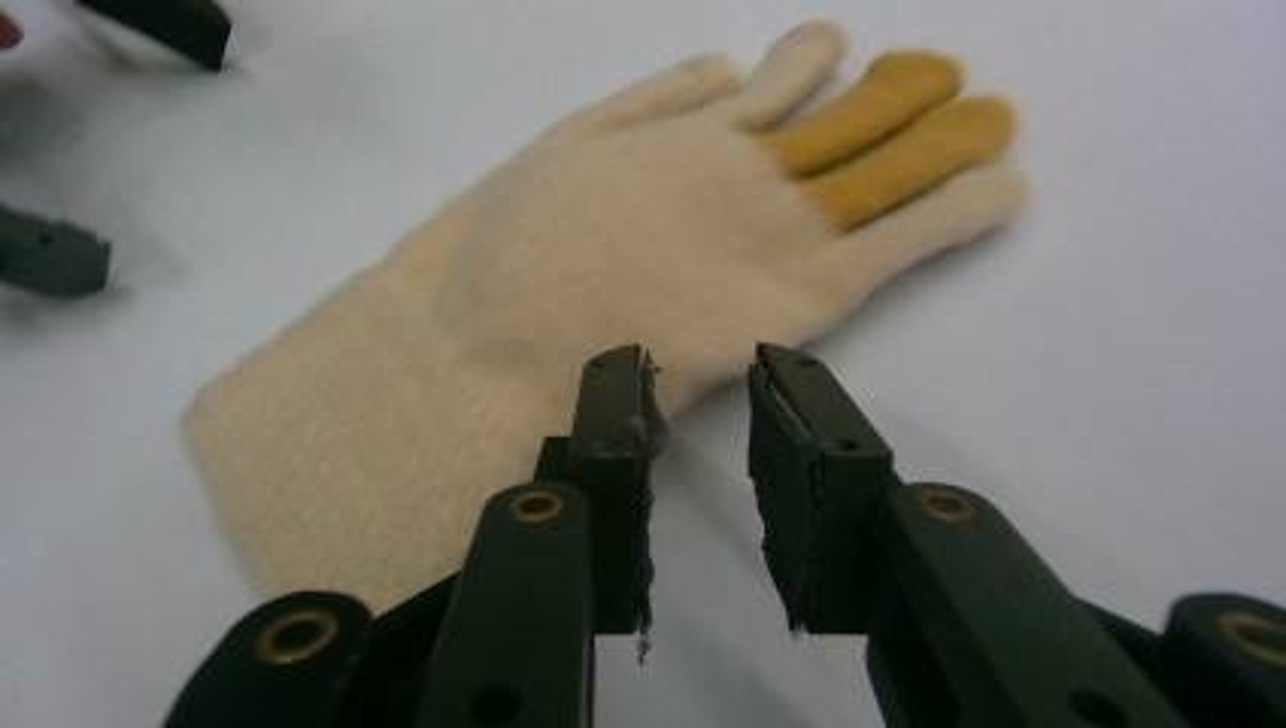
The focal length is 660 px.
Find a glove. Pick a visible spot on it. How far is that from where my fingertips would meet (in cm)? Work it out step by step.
Where the fingertips would meet: at (694, 402), depth: about 11.2 cm
Glove: at (690, 225), depth: about 13.4 cm
Ahead = object depth - fingertip depth = 13.4 - 11.2 = 2.2 cm
Right of the fingertips: about 0.1 cm
Down from the fingertips: about -3.4 cm
Straight-line distance = sqrt(ahead^2 + right^2 + down^2) = sqrt(2.2^2 + 0.1^2 + (-3.4)^2) = 4.1 cm
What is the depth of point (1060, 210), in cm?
15.9
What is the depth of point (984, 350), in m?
0.14
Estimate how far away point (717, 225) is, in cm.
13.6
